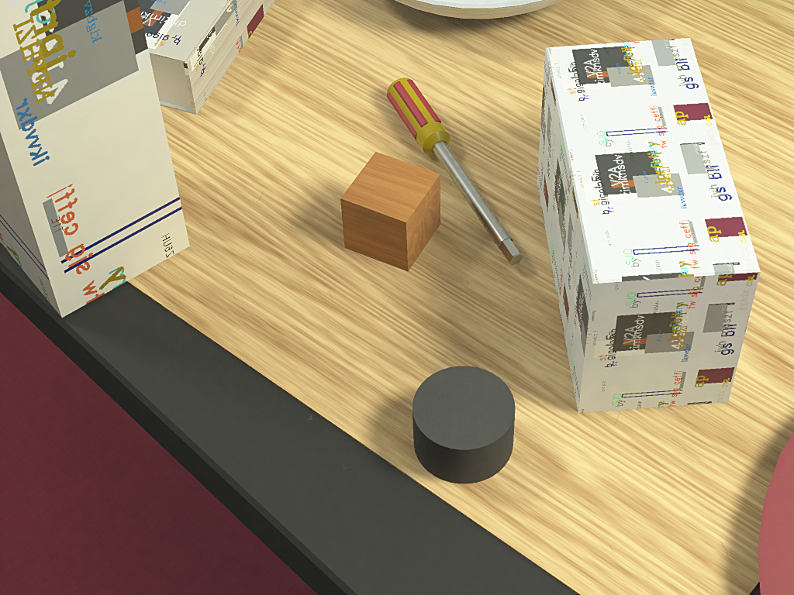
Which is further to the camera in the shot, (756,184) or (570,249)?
(756,184)

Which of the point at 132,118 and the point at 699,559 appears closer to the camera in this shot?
the point at 699,559

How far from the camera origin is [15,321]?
1830mm

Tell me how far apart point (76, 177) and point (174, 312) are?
0.254 ft

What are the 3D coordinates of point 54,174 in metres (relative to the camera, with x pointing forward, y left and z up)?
(0.562, 0.133, 0.048)

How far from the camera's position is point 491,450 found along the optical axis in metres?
0.544

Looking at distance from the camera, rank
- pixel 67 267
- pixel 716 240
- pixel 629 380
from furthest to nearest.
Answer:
1. pixel 67 267
2. pixel 629 380
3. pixel 716 240

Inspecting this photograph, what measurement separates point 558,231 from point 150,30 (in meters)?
0.227

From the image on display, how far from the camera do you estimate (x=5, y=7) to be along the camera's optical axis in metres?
0.500

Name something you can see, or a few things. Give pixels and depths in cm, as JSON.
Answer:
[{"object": "cap", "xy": [463, 424], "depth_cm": 54.6}, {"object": "block", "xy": [391, 211], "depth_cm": 60.7}]

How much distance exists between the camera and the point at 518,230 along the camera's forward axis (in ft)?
2.102

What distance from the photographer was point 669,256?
520 millimetres

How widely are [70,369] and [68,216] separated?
48.57 inches

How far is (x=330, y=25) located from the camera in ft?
2.411

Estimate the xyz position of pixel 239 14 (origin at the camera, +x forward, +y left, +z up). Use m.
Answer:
(0.711, 0.078, 0.139)

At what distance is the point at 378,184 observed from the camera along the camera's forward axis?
0.617 m

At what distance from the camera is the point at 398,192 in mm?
614

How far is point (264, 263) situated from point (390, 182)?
0.219 feet
